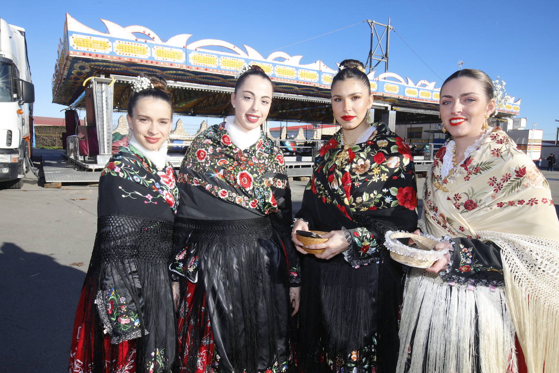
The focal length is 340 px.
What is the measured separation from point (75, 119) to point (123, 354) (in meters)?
17.7

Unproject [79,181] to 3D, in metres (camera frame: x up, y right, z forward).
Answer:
(0.13, -5.02, 8.66)

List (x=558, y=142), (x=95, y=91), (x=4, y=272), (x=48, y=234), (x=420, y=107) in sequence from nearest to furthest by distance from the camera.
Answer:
(x=4, y=272), (x=48, y=234), (x=95, y=91), (x=420, y=107), (x=558, y=142)

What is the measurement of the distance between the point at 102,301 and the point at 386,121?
50.0 ft

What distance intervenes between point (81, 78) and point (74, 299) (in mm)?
9444

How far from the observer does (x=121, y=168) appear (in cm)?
169

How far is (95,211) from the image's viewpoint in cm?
623

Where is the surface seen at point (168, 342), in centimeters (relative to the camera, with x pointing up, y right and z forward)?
(-77, -55, 171)

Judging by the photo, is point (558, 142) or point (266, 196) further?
point (558, 142)

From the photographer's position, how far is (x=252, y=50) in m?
10.5

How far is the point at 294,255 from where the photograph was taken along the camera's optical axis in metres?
2.03

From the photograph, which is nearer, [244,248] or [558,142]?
[244,248]

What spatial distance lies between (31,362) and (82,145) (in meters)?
9.53

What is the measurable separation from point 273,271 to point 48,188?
28.5 ft

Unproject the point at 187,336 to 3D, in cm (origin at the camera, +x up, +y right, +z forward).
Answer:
(-79, -48, 180)

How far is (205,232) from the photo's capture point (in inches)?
73.7

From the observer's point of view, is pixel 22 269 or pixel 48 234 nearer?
pixel 22 269

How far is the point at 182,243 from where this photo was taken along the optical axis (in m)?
1.89

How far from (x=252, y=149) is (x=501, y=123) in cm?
2251

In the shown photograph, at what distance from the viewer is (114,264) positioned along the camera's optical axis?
1.58 metres

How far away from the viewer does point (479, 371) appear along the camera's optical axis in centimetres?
150

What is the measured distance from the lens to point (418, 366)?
159 centimetres

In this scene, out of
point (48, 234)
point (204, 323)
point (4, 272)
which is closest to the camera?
point (204, 323)
